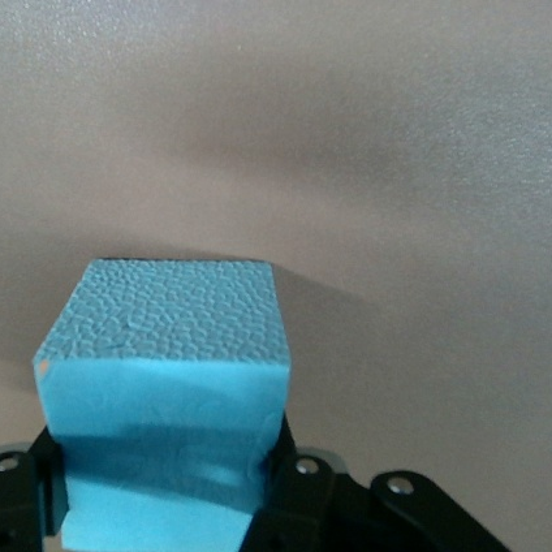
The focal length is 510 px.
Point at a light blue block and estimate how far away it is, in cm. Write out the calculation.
Location: (162, 363)
Opposite edges: (42, 405), (284, 405)
Span in pixels = 284 - 42 = 242 px
True span ≈ 5.6 cm
Distance = focal length × true span / span in pixels = 510 × 5.6 / 242 = 11.8 cm
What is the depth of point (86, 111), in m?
0.155
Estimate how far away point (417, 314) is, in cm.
17.0
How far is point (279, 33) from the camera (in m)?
0.144
